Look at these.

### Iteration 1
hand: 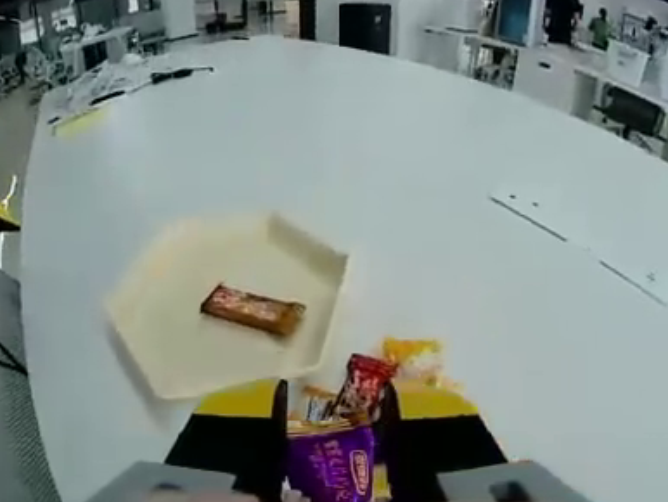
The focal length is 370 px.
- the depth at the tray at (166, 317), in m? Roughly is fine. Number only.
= 0.30
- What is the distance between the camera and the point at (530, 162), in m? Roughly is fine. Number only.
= 0.56
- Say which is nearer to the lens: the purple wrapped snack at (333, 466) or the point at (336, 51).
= purple wrapped snack at (333, 466)
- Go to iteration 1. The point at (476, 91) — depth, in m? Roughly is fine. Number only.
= 0.89
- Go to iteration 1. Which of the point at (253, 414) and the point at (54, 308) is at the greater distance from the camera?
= point at (54, 308)

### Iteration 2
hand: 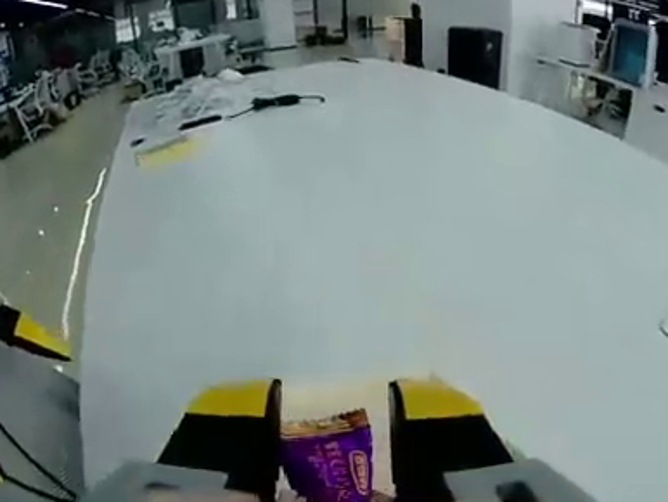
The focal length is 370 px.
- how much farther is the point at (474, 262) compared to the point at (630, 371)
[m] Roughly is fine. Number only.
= 0.15
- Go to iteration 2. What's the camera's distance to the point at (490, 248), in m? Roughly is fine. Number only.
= 0.43

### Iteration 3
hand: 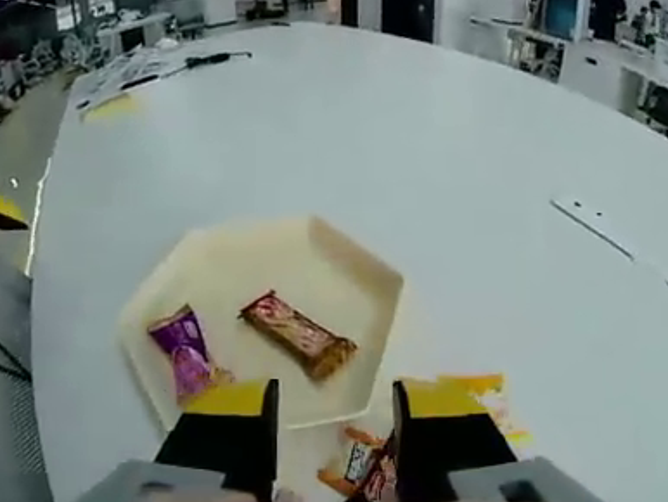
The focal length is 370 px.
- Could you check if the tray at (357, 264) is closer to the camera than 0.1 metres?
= no

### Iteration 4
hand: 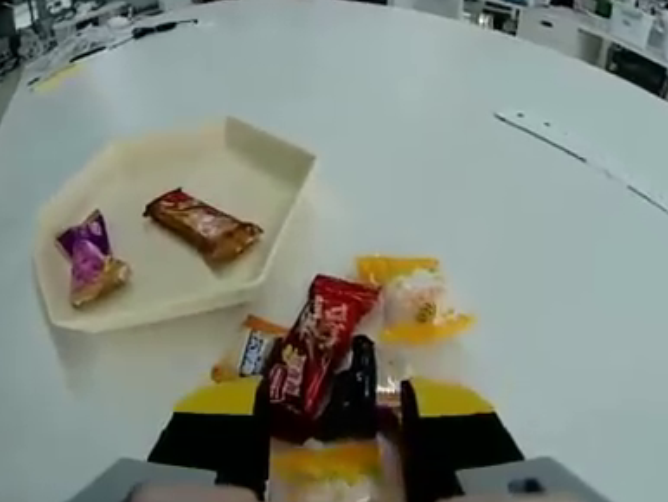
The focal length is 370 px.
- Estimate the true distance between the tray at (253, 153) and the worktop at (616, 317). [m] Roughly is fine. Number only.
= 0.29

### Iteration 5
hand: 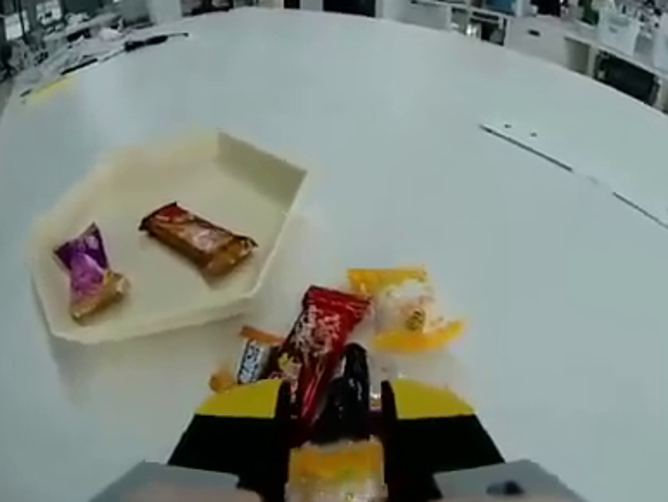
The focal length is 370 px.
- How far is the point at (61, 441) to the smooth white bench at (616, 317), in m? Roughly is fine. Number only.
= 0.34
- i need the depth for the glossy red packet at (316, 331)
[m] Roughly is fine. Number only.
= 0.18
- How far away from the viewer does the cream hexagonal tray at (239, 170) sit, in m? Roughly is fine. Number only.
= 0.29
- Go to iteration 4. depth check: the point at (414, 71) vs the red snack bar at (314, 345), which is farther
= point at (414, 71)
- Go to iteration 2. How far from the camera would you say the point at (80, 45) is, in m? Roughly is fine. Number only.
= 4.71
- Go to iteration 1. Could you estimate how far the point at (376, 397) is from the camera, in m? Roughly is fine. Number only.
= 0.25
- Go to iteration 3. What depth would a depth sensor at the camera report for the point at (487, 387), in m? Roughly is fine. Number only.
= 0.22
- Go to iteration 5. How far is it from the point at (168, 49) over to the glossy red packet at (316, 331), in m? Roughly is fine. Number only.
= 0.94
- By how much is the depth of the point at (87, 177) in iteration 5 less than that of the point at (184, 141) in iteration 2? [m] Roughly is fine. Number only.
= 0.55
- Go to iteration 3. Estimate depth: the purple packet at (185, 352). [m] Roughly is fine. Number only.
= 0.23
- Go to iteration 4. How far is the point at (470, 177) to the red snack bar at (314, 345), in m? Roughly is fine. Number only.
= 0.20
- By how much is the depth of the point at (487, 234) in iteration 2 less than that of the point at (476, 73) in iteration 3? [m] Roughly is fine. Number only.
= 0.38
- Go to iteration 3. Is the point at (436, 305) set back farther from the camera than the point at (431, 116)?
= no
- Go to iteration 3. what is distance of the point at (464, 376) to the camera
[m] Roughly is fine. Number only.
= 0.24
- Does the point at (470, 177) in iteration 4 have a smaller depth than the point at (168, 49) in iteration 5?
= yes
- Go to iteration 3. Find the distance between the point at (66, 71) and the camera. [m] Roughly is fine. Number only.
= 4.39
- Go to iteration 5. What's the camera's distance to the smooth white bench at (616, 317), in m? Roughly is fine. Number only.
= 0.19
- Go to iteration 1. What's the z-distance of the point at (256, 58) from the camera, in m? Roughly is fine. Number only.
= 1.18
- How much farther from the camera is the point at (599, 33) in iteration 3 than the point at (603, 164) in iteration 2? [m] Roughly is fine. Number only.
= 2.12
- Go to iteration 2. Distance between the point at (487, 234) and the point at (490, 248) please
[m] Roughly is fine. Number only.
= 0.03
